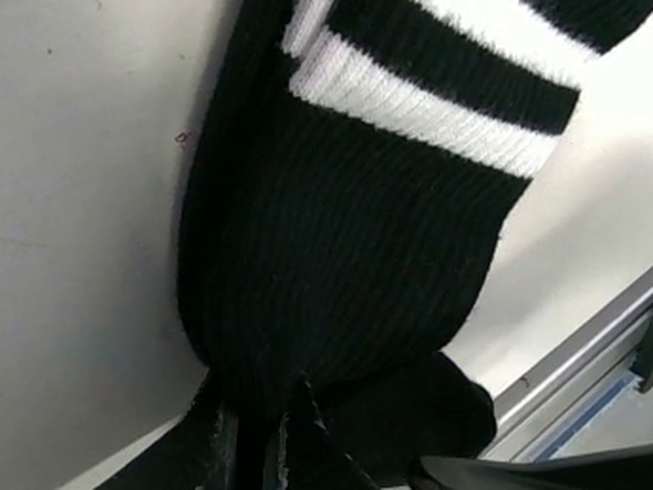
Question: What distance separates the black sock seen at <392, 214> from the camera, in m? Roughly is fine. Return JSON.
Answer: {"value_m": 0.14}

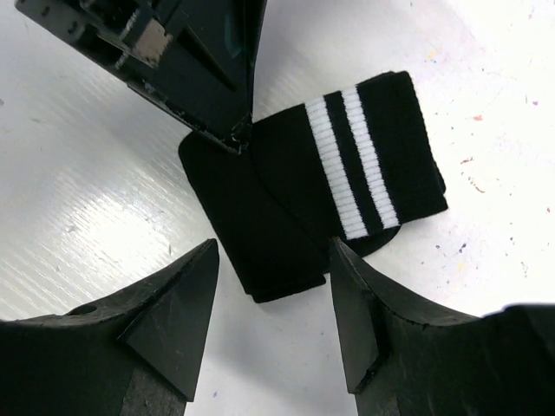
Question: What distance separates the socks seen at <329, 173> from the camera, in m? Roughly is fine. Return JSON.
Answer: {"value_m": 0.17}

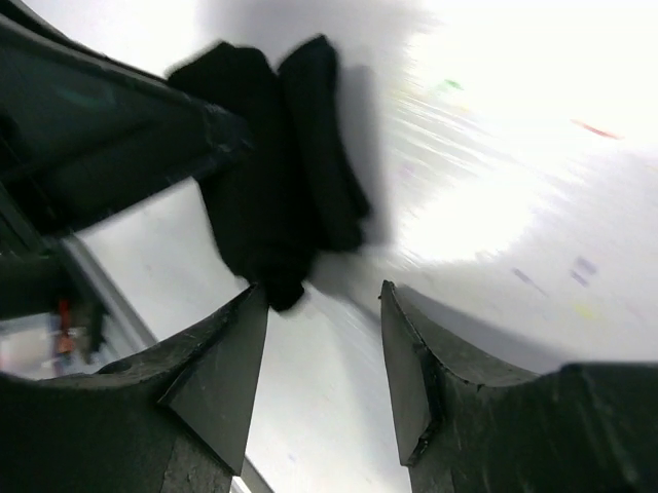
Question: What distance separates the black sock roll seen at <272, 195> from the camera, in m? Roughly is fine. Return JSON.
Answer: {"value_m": 0.15}

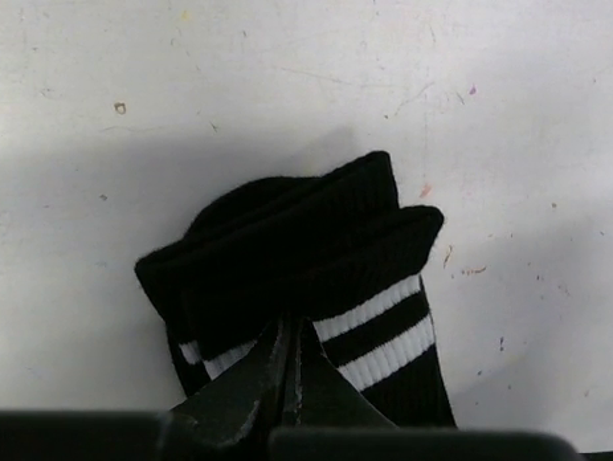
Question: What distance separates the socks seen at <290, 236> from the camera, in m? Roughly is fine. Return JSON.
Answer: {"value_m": 0.15}

